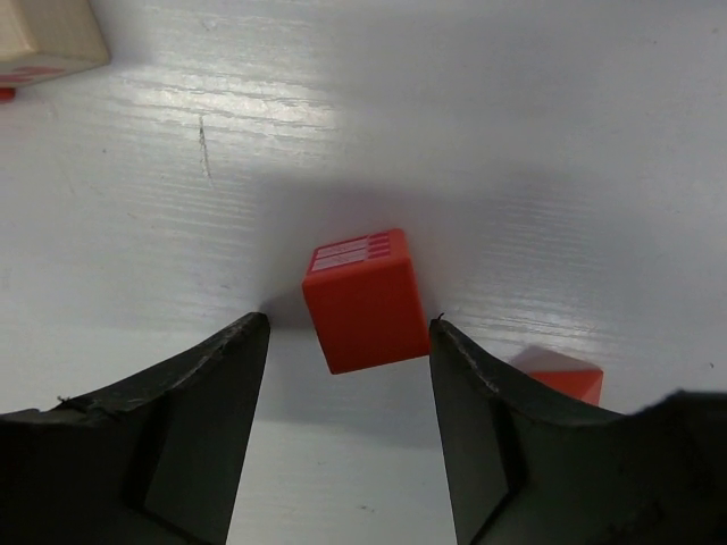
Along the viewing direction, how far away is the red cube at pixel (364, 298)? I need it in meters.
0.123
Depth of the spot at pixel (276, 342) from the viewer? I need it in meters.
0.155
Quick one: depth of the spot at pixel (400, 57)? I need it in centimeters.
12.3
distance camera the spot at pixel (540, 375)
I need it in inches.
6.2
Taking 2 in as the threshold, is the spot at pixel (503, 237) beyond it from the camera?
Yes
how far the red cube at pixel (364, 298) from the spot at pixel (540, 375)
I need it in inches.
3.1
